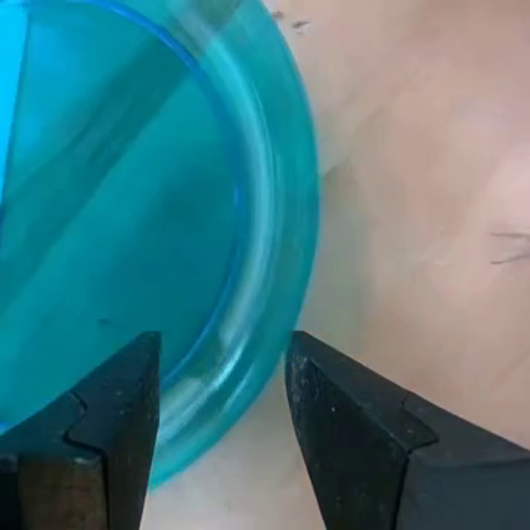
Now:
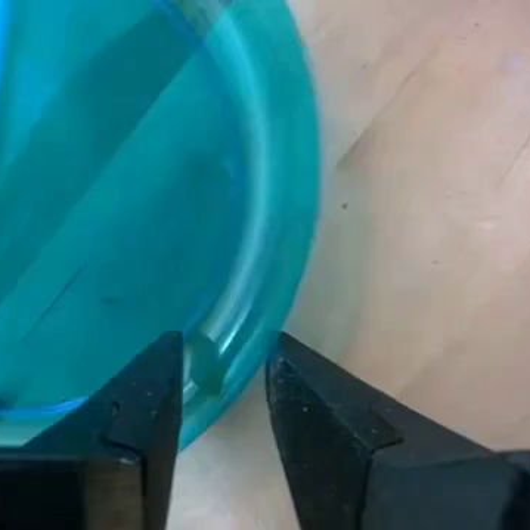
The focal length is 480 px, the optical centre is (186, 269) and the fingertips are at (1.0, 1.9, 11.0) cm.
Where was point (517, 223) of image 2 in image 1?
[473, 260]
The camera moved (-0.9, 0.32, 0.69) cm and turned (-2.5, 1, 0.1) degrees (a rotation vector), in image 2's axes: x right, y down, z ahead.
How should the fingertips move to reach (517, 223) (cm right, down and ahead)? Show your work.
Match in image 1: (473, 260)
Lens distortion: small
Without the rotation = (473, 260) rotated by (2.5, -1, -0.1) degrees = (462, 239)
Shift in x = 462 - 517 = -55 px
Pixels from centre = 462 - 186 = 276 px
Depth = (focal length × move right - pixels from centre × move ahead) / shift = (480 × (-0.9) - 276 × 0.69) / (-55) = (-432 - 190.44) / (-55) = -622.44 / (-55) = 11.3 cm
Right of the camera = (x - centre x) × depth / focal length = (517 - 186) × 11.3 / 480 = 7.8 cm
Down from the camera = (y - centre y) × depth / focal length = (223 - 269) × 11.3 / 480 = -1.1 cm
Offset = (right, down, depth) - fingertips = (7.8, -1.1, 11.3) - (1.0, 1.9, 11.0) = (6.8, -3.0, 0.3) cm
Between the fingers? no
